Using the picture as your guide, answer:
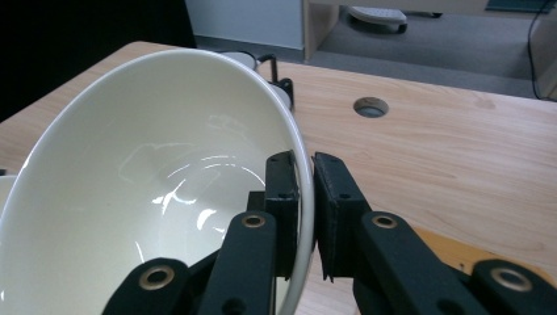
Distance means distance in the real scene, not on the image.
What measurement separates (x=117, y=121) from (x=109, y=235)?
0.050 metres

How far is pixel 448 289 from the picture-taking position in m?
0.047

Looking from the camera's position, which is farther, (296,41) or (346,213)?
(296,41)

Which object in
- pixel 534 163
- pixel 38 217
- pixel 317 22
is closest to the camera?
pixel 38 217

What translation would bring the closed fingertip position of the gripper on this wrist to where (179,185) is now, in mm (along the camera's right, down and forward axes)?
(-59, 8, 34)

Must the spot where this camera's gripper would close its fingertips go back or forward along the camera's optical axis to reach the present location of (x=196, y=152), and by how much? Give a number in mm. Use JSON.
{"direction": "forward", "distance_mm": 31}

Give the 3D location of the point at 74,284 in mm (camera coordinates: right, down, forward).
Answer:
(-72, 45, 100)

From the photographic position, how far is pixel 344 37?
1796 millimetres

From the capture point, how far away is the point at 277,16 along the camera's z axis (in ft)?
5.059

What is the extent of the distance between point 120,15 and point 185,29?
12.83 inches

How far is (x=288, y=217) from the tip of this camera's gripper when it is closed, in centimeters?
4.3

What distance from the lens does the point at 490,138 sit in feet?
1.149

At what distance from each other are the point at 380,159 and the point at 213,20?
168.7cm

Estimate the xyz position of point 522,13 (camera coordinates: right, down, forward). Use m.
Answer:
(0.951, -0.558, 1.103)

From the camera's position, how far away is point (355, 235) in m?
0.070

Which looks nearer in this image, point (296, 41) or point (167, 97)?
point (167, 97)

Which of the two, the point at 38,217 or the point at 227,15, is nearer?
the point at 38,217

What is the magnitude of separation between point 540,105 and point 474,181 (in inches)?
7.31

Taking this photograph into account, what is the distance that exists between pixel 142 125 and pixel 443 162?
1.077 ft

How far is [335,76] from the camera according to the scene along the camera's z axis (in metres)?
0.473

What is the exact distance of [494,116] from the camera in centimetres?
37.7

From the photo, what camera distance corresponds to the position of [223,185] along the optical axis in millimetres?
143

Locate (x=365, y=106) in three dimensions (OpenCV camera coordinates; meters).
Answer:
(0.134, -0.076, 0.431)

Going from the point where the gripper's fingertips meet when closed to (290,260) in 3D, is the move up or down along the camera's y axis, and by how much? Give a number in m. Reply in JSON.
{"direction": "down", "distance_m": 0.020}

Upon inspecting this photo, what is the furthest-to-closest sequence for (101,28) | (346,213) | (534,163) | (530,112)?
(101,28) → (530,112) → (534,163) → (346,213)

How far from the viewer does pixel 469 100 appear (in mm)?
404

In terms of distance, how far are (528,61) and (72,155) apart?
1.969m
